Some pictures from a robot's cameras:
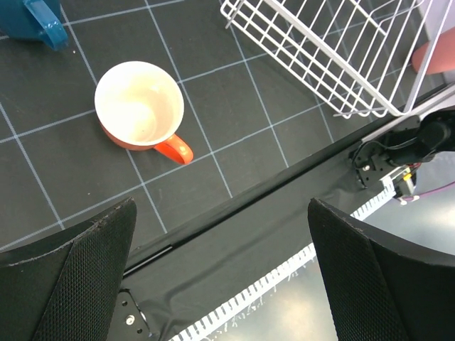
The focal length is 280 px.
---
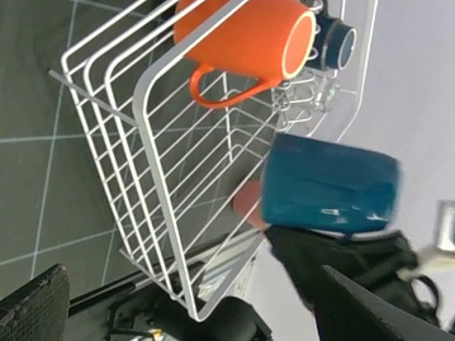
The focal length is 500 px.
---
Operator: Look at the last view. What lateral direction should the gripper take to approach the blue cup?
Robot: right
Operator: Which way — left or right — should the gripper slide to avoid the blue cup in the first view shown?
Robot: right
